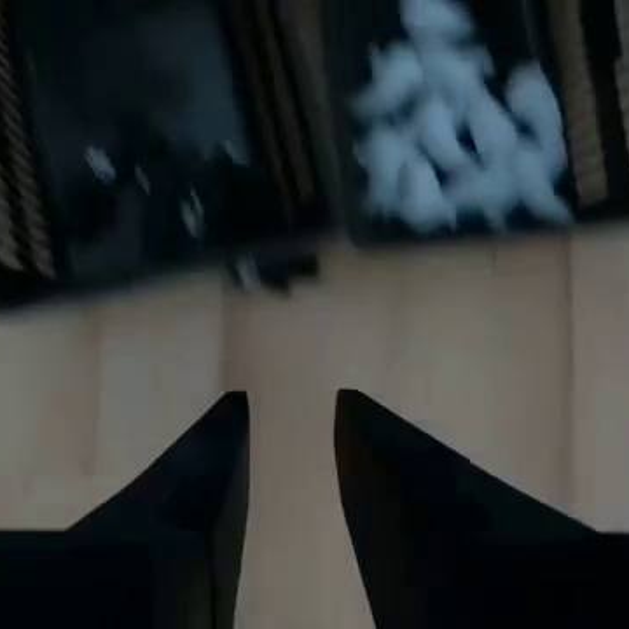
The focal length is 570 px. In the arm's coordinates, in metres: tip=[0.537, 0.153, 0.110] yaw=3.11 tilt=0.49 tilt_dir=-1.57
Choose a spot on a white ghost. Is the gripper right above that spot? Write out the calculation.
White ghost: at (397, 70)
Where the gripper would land: (263, 404)
Offset right in the picture ≈ 0.051 m
Offset up in the picture ≈ 0.127 m
Picture right, in the arm's axes = (cos(yaw), sin(yaw)) = (cos(3.11), sin(3.11)) = (-1.000, 0.032)
Picture up, in the arm's axes = (-sin(yaw), cos(yaw)) = (-0.032, -1.000)
Move = offset right * picture right + offset up * picture up = 0.051 * (-1.000, 0.032) + 0.127 * (-0.032, -1.000) = (-0.055, -0.125) m
Target = tip + move = (0.537, 0.153) + (-0.055, -0.125) = (0.482, 0.028) m
Length of the move = sqrt((-0.055)^2 + (-0.125)^2) = 0.137 m
Lined up (within 0.02 m)? 0.137 >= 0.02, so no
